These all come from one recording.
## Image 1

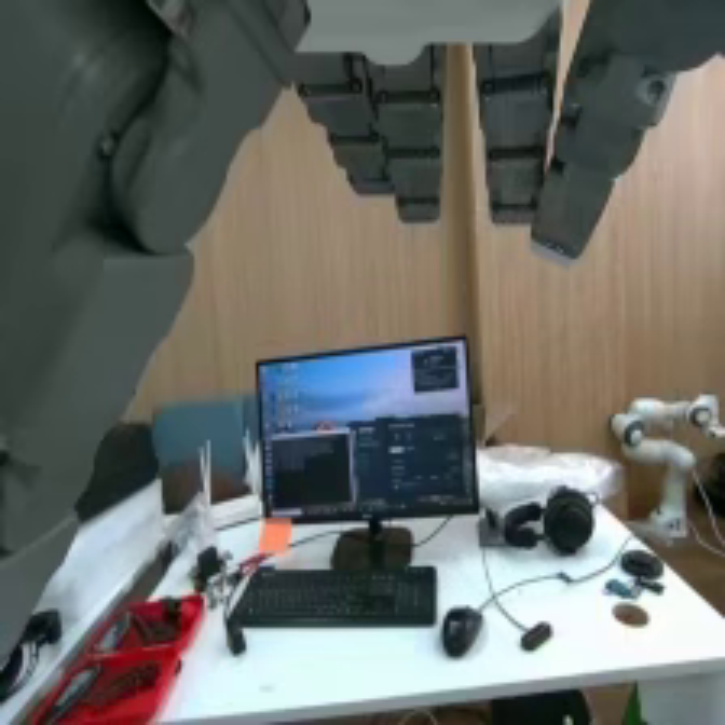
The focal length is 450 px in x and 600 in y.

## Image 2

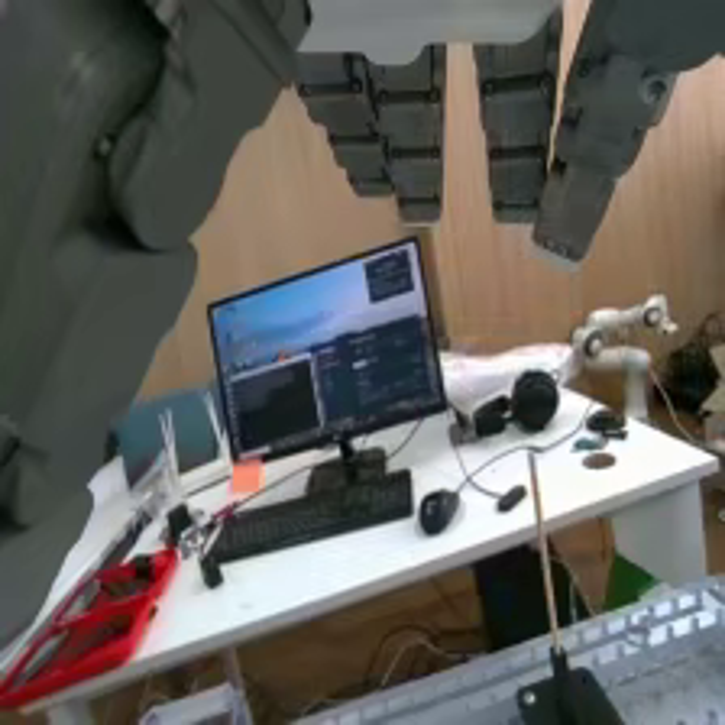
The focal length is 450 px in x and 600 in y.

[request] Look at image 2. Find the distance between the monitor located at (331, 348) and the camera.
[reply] 1078 millimetres.
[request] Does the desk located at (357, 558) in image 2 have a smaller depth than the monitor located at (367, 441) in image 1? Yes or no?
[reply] Yes.
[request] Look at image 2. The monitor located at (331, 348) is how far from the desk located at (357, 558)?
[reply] 416 millimetres.
